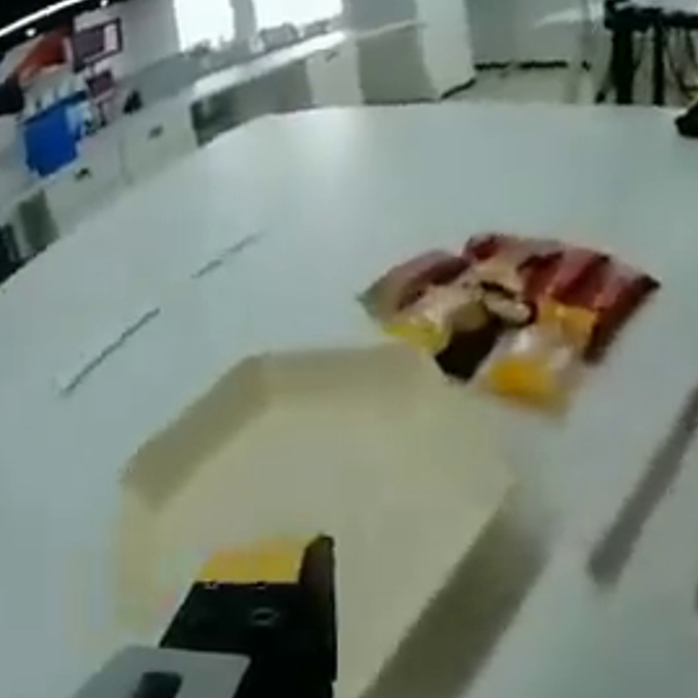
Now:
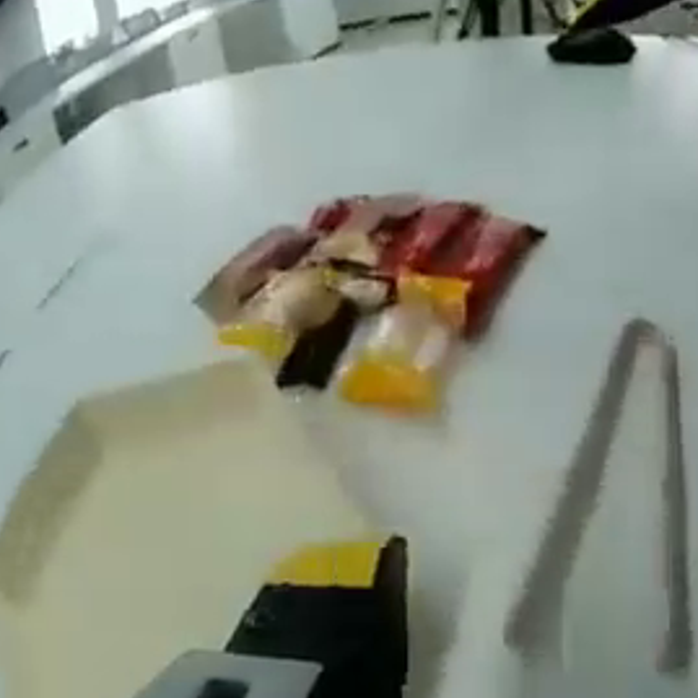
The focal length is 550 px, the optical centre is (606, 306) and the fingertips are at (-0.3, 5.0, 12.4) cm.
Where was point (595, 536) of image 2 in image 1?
[664, 507]
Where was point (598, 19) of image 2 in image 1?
out of view
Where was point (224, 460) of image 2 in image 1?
[377, 420]
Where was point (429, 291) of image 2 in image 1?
[562, 317]
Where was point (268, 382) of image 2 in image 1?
[425, 366]
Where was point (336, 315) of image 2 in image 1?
[484, 325]
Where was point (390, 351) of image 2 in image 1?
[526, 358]
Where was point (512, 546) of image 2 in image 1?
[602, 506]
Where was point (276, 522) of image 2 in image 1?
[416, 472]
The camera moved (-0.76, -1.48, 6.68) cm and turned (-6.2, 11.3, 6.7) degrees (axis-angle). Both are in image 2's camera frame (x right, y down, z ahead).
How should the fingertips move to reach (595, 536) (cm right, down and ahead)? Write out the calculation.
Same point in image 1: (664, 507)
Lens distortion: significant, but it mostly cancels in the depth
With the camera's turn undone = (664, 507) rotated by (6.2, -11.3, -6.7) degrees = (574, 439)
Shift in y = 439 − 536 = -97 px
Pixels from centre = 439 − 306 = 133 px
Depth = (focal length × move down − pixels from centre × move ahead) / shift = (550 × (-1.48) − 133 × 6.68) / (-97) = (-814 − 888.44) / (-97) = -1702.44 / (-97) = 17.6 cm
Right of the camera ≈ -0.4 cm
Down from the camera ≈ 7.8 cm
Offset = (right, down, depth) − fingertips = (-0.4, 7.8, 17.6) − (-0.3, 5.0, 12.4) = (-0.1, 2.8, 5.2) cm
Would closing now pinch that exact spot? no
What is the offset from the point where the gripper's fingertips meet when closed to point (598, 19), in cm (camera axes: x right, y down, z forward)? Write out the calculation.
Same point in image 1: out of view, so can't triangulate
Depth ≈ 26.3 cm
Right of the camera ≈ -0.4 cm
Down from the camera ≈ -15.2 cm
Offset = (right, down, depth) − fingertips = (-0.4, -15.2, 26.3) − (-0.3, 5.0, 12.4) = (-0.1, -20.2, 13.9) cm
Would closing now pinch that exact spot? no
